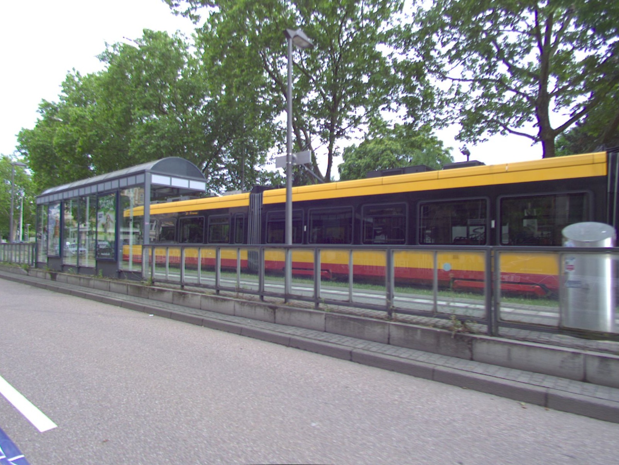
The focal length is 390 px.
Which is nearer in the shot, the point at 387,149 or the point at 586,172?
the point at 586,172

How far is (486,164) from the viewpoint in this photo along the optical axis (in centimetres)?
988

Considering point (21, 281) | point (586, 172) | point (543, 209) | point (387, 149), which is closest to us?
point (586, 172)

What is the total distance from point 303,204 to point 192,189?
3.98 m

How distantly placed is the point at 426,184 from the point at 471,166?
122 centimetres

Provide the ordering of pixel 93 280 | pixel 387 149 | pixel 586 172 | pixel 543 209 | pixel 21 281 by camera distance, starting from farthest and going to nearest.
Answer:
pixel 387 149 → pixel 21 281 → pixel 93 280 → pixel 543 209 → pixel 586 172

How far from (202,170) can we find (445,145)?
45.4m

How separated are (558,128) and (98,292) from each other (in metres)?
19.4

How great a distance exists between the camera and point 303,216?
1638cm

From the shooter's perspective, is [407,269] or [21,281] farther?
[21,281]

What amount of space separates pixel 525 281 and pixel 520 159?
9.10ft

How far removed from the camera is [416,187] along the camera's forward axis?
35.8 feet

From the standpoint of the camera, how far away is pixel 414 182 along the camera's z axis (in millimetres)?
10989

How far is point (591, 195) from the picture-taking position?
34.4 feet

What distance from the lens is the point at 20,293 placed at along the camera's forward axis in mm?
10140

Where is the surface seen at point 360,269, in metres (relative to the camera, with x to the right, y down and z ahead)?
(1.57, 1.09, 11.97)

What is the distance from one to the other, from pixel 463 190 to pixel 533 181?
154cm

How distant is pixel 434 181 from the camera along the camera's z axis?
10.6 meters

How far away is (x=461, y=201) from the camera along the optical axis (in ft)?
41.1

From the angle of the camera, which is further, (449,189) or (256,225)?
(256,225)

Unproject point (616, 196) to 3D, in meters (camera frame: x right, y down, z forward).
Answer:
(6.42, -0.74, 8.41)

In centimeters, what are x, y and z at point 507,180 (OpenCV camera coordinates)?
(479, -123, 959)

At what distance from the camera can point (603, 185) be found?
846cm
